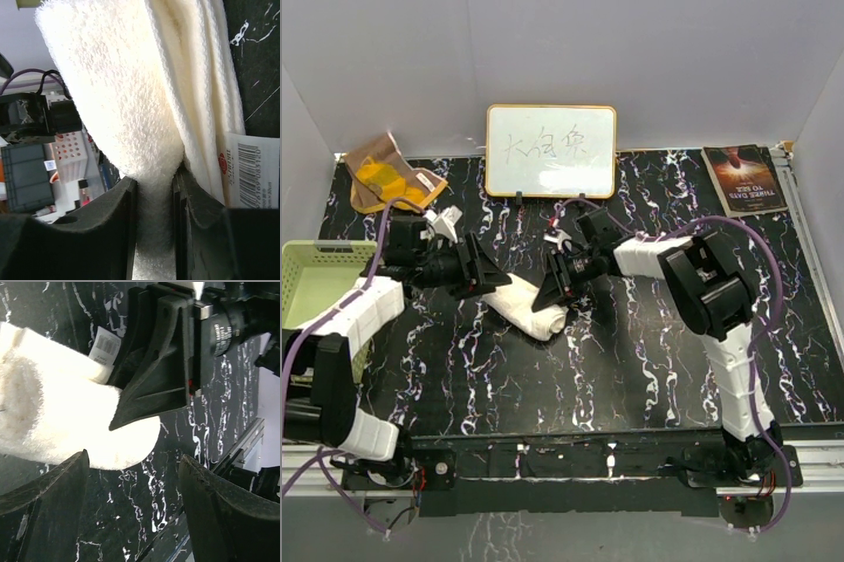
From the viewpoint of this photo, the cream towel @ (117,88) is 11.6 cm away.
